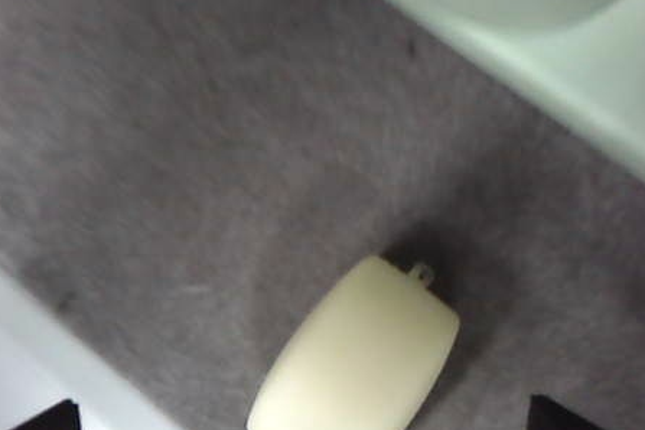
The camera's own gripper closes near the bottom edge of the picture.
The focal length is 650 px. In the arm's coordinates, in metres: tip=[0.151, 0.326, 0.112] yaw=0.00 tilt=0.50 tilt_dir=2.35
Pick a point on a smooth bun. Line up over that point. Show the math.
Smooth bun: pixel (355, 374)
Where the gripper would land: (361, 381)
Gap right in the picture ≈ -0.002 m
Gap up in the picture ≈ 0.002 m
Picture right, in the arm's axes = (cos(yaw), sin(yaw)) = (cos(0.00), sin(0.00)) = (1.000, 0.000)
Picture up, in the arm's axes = (-sin(yaw), cos(yaw)) = (0.000, 1.000)
Move = gap right * picture right + gap up * picture up = -0.002 * (1.000, 0.000) + 0.002 * (0.000, 1.000) = (-0.002, 0.002) m
Target = tip + move = (0.151, 0.326) + (-0.002, 0.002) = (0.149, 0.328) m
Length of the move = sqrt((-0.002)^2 + 0.002^2) = 0.003 m
Lined up before the move (within 0.02 m)? 0.003 < 0.02, so yes
